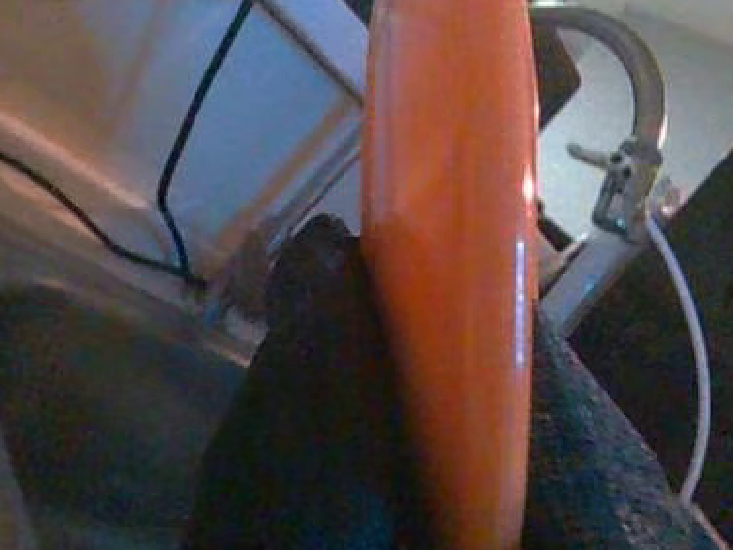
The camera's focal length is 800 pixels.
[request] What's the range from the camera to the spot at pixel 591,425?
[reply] 2.5 in
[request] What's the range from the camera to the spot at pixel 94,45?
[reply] 18.5 in
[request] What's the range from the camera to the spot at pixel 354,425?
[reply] 2.5 in
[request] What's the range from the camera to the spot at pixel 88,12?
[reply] 17.8 in
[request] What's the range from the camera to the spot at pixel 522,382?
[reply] 2.4 in
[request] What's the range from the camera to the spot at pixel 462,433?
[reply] 2.5 in
